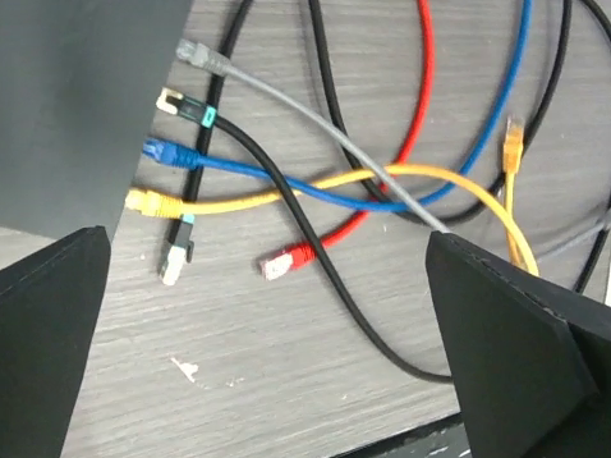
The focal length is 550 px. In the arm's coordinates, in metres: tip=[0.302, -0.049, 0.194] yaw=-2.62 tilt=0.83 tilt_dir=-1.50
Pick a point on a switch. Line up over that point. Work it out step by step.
Switch: at (54, 54)
Where the gripper would land: (137, 164)
Gap right in the picture ≈ -0.038 m
Gap up in the picture ≈ 0.056 m
Picture right, in the arm's axes = (cos(yaw), sin(yaw)) = (cos(-2.62), sin(-2.62)) = (-0.867, -0.498)
Picture up, in the arm's axes = (-sin(yaw), cos(yaw)) = (0.498, -0.867)
Move = gap right × picture right + gap up × picture up = -0.038 × (-0.867, -0.498) + 0.056 × (0.498, -0.867) = (0.061, -0.030) m
Target = tip + move = (0.302, -0.049) + (0.061, -0.030) = (0.363, -0.079) m
Distance to move = √(0.061² + (-0.030)²) = 0.068 m
Lined up before moving (within 0.02 m)? 0.068 ≥ 0.02, so no
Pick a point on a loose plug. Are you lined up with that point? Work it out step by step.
Loose plug: at (173, 265)
Where the gripper would land: (137, 164)
Gap right in the picture ≈ 0.022 m
Gap up in the picture ≈ -0.062 m
Picture right, in the arm's axes = (cos(yaw), sin(yaw)) = (cos(-2.62), sin(-2.62)) = (-0.867, -0.498)
Picture up, in the arm's axes = (-sin(yaw), cos(yaw)) = (0.498, -0.867)
Move = gap right × picture right + gap up × picture up = 0.022 × (-0.867, -0.498) + (-0.062) × (0.498, -0.867) = (-0.050, 0.043) m
Target = tip + move = (0.302, -0.049) + (-0.050, 0.043) = (0.252, -0.006) m
Distance to move = √((-0.050)² + 0.043²) = 0.066 m
Lined up (within 0.02 m)? 0.066 ≥ 0.02, so no
